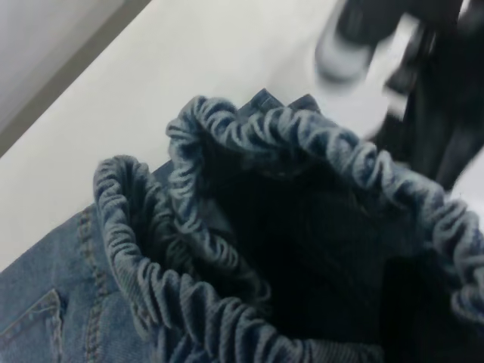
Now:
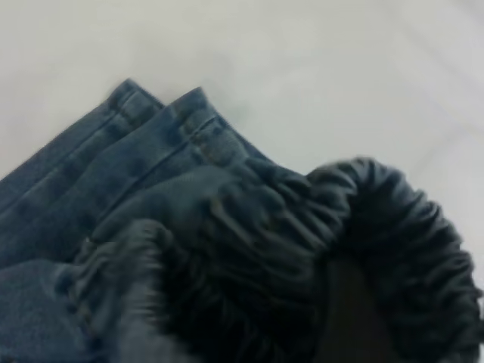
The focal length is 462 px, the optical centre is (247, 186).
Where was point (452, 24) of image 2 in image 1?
out of view
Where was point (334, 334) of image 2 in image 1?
on the gripper
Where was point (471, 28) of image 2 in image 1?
out of view
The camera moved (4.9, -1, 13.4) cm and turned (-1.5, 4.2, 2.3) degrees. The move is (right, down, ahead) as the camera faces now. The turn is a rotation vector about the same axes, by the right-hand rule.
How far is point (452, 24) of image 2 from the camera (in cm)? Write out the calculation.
In image 1: out of view, so can't triangulate
Estimated depth ≈ 34.2 cm
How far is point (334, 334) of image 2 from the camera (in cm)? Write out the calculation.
In image 1: it moves with the camera, so can't triangulate
Estimated depth ≈ 9.0 cm
